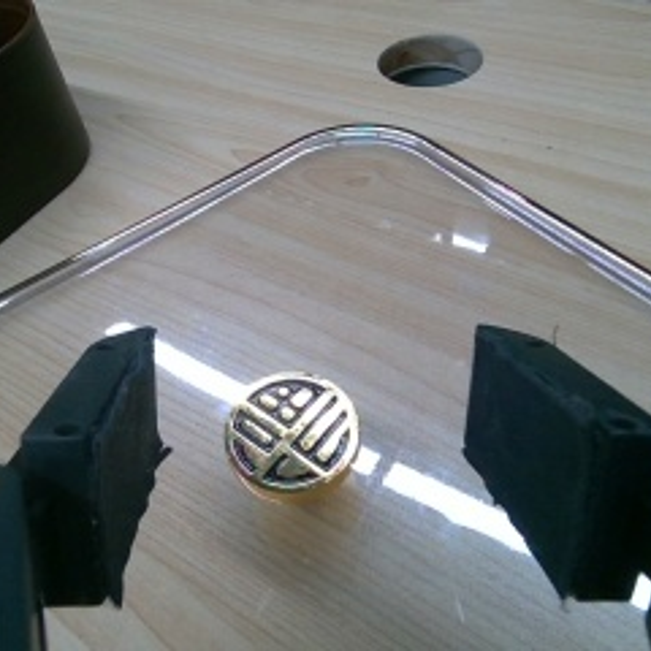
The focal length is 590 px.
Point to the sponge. I can't answer that: there isn't a sponge in the photo.
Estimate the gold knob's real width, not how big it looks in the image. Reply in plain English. Best guess: 3.2 centimetres.
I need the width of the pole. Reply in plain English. The camera can't see the pole from here.
